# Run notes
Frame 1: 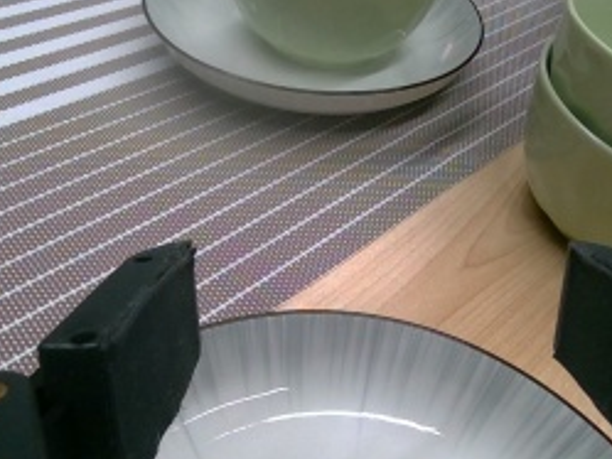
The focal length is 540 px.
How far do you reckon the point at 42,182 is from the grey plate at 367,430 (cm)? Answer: Approximately 16.9 cm.
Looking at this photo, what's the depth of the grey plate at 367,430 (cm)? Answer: Approximately 16.8 cm.
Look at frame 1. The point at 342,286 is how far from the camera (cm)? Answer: Approximately 22.6 cm.
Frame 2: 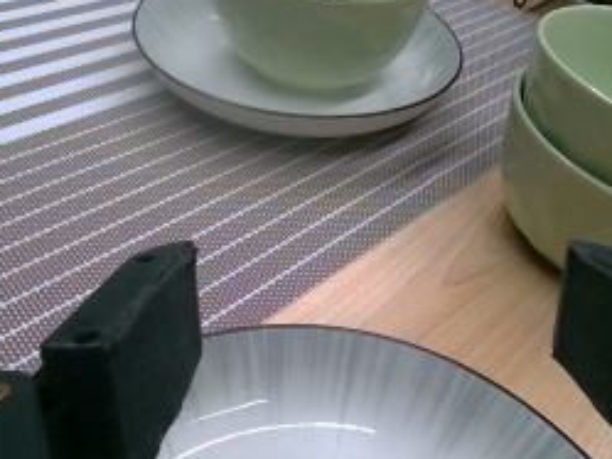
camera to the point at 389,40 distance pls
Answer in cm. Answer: Approximately 29.1 cm.
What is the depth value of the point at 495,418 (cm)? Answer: Approximately 16.5 cm.
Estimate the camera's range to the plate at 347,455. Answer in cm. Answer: Approximately 16.9 cm.
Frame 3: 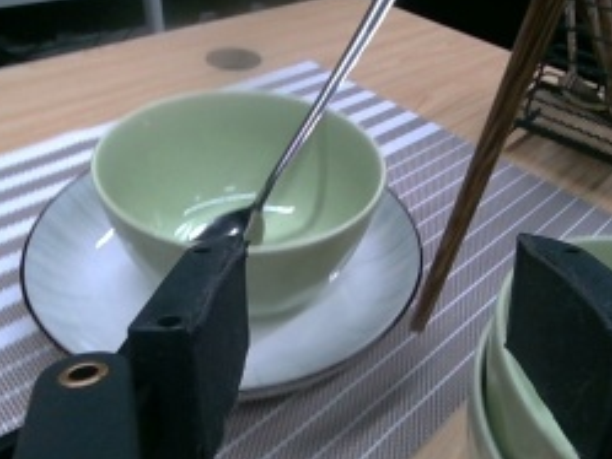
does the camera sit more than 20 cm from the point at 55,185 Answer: Yes.
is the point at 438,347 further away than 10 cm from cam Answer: Yes.
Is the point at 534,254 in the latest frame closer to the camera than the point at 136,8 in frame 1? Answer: Yes.
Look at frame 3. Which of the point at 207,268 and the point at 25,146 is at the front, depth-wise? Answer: The point at 207,268.
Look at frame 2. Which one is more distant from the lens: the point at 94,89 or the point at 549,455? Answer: The point at 94,89.
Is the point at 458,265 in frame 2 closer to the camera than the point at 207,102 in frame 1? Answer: Yes.
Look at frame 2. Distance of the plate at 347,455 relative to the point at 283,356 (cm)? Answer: Approximately 3.8 cm.
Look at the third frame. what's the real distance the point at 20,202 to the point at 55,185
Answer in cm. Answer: Approximately 2.9 cm.
